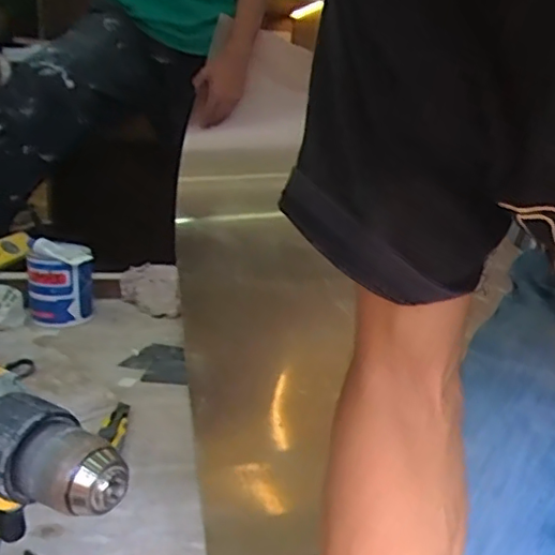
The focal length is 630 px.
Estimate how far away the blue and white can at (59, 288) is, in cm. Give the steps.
Edge pixels: (58, 241), (58, 328)
True size ~ 14.9 cm
Size in pixels = 328 - 241 = 87 px
Distance = focal length * true size / size in pixels = 630 * 14.9 / 87 = 107.9 cm
